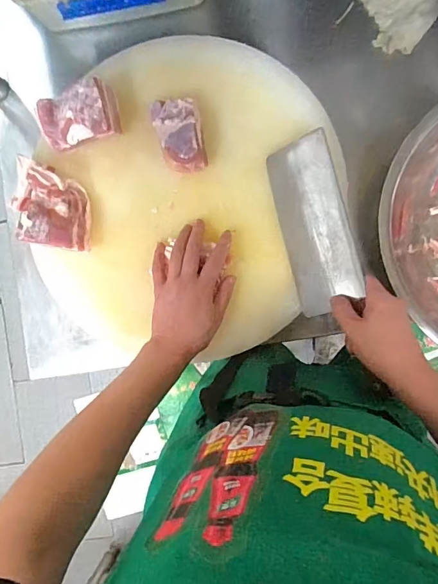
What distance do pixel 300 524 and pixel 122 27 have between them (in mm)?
731

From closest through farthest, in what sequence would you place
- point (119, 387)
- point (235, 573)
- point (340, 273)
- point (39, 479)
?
point (235, 573)
point (39, 479)
point (119, 387)
point (340, 273)

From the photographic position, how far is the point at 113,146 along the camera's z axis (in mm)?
607

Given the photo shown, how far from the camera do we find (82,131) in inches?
22.37

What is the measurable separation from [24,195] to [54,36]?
11.20 inches

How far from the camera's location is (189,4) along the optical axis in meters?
0.64

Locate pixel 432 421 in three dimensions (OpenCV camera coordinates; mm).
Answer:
(216, 131, 424)

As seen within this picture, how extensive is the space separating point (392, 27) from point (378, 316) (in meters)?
0.46

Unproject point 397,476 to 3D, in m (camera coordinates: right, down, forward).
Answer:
(0.134, 0.138, 0.315)

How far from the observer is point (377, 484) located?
0.29m

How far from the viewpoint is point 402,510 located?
279mm

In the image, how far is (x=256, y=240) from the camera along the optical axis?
58.4cm

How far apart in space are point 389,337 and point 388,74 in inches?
16.68

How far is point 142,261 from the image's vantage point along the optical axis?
0.60 m

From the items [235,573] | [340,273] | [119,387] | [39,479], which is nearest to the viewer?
[235,573]

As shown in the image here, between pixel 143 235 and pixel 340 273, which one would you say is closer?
pixel 340 273

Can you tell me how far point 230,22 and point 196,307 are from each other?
0.47 m

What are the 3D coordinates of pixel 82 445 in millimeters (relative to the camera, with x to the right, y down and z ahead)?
(-134, 150, 411)

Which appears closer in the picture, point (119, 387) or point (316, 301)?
point (119, 387)

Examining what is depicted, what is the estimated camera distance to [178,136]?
558mm

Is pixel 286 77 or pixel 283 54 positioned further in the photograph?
pixel 283 54

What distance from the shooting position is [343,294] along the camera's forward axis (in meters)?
0.53

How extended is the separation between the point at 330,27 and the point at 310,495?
676 mm
